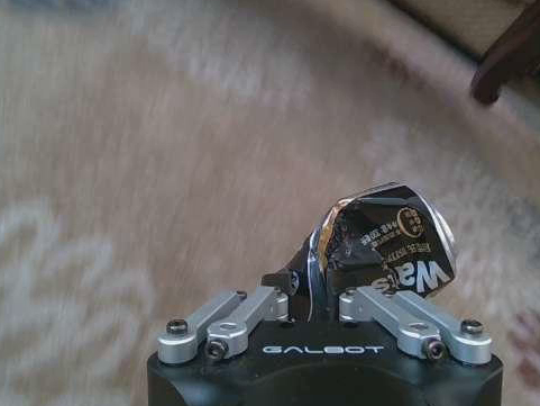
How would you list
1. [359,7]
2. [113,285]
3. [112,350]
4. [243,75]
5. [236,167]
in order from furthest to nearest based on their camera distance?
[359,7] → [243,75] → [236,167] → [113,285] → [112,350]

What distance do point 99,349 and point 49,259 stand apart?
0.07 metres

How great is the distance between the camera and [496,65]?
118.2 centimetres

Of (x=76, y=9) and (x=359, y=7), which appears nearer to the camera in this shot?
(x=76, y=9)

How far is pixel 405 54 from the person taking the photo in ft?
3.84

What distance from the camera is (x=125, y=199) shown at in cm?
36.8

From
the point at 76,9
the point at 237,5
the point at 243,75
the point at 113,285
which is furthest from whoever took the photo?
the point at 237,5

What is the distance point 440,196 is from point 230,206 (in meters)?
0.40

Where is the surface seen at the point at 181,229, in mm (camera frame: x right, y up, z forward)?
(-75, -22, 378)

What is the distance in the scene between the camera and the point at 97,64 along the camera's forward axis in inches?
18.33

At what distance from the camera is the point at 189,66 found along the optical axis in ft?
1.82

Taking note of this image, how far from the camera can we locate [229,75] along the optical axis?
59.4 centimetres

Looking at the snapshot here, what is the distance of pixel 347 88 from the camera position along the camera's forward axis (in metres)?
0.79

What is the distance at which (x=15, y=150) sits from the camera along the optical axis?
13.58 inches

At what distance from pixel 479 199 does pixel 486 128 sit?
426 mm

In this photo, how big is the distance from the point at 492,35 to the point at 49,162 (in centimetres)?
164.0

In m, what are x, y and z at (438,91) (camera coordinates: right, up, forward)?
(0.431, 0.285, 1.094)

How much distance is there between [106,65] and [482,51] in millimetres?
1537

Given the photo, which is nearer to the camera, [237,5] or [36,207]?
[36,207]

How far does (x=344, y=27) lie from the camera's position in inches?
40.95

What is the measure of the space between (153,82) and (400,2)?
131.9cm

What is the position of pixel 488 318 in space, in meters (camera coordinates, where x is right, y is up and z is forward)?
(0.266, -0.141, 0.529)

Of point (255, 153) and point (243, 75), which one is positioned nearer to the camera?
point (255, 153)
